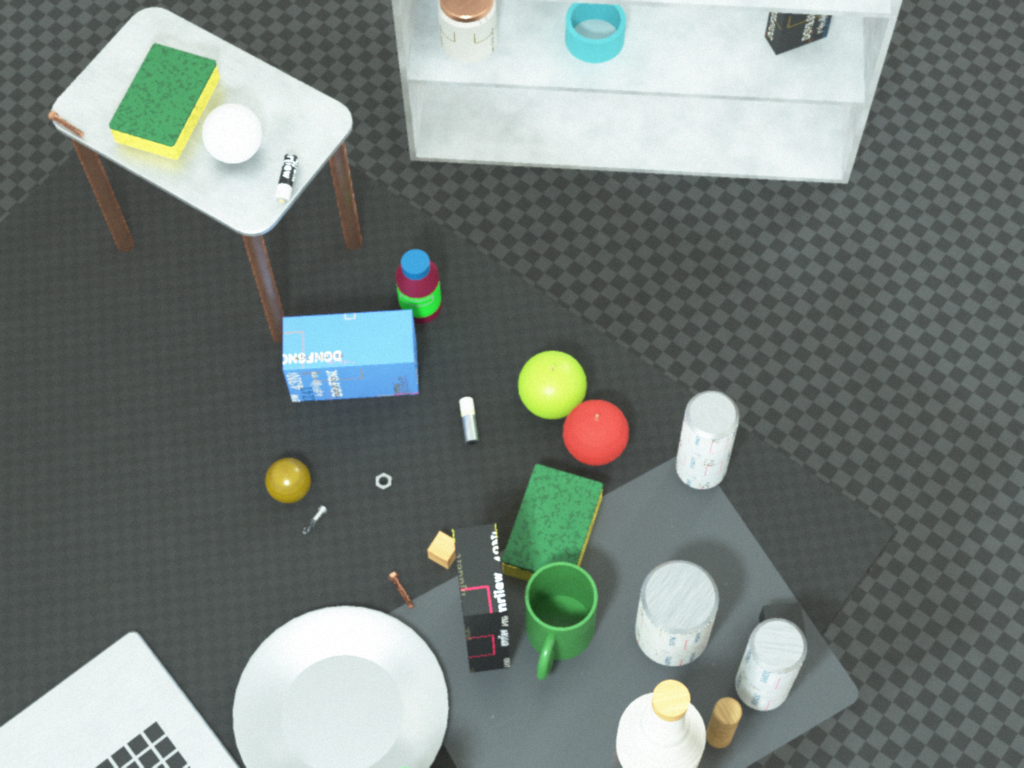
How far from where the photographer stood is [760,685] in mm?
1614

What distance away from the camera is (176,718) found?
5.508 feet

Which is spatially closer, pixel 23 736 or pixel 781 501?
pixel 23 736

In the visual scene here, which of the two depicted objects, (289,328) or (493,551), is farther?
(289,328)

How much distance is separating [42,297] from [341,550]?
0.457 meters

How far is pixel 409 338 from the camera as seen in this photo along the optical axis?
1.787 m

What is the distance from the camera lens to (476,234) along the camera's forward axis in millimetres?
2747

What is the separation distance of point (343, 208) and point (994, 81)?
145.3 cm

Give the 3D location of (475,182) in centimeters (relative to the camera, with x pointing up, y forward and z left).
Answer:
(32.8, 279.0, 5.9)

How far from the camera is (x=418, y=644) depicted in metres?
1.702

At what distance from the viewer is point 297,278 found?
6.265ft

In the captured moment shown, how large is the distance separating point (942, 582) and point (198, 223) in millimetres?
1209

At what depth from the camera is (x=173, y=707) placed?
66.29 inches

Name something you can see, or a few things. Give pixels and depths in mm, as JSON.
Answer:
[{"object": "bottle", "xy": [660, 731], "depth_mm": 1425}]

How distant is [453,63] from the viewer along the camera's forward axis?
2.623 m

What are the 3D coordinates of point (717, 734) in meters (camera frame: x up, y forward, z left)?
(-0.333, 1.630, -0.195)

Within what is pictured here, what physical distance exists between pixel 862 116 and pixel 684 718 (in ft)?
4.704

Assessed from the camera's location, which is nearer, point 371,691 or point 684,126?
point 371,691
